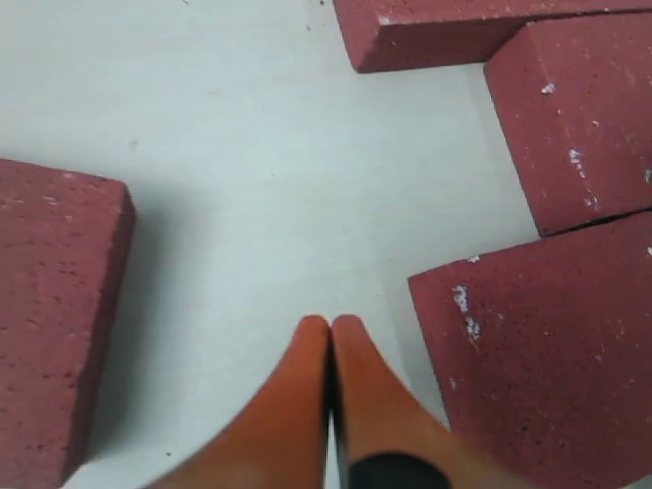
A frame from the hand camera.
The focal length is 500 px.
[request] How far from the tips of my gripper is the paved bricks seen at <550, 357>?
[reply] It measures 16.6 cm.
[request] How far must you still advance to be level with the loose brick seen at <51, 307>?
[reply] About 6.9 cm along the axis.
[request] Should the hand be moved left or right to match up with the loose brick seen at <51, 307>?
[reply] Left, judging by the image.
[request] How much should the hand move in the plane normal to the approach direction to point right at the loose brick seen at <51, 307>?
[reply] Shift 10.6 cm left and 2.7 cm down.
